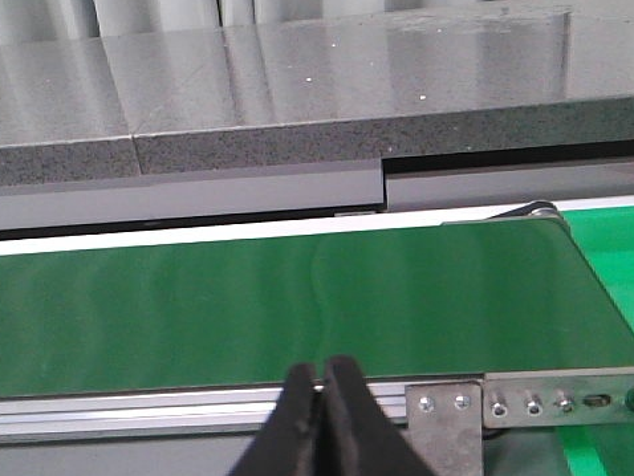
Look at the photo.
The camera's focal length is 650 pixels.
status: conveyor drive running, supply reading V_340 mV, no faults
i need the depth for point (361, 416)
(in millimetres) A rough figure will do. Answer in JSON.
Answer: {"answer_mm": 91}
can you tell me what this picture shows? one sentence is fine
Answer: a flat green surface with metal edging, like a conveyor belt, sits in front of a speckled grey stone-like slab, with a dark blurry pointed shape at the bottom.
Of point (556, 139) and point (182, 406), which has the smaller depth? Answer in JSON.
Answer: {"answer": "point (182, 406)"}
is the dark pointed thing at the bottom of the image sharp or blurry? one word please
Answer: blurry
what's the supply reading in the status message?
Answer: V_340 mV
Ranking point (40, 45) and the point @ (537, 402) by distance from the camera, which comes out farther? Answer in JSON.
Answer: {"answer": "point (40, 45)"}
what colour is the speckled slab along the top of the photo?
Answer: grey with dark speckles
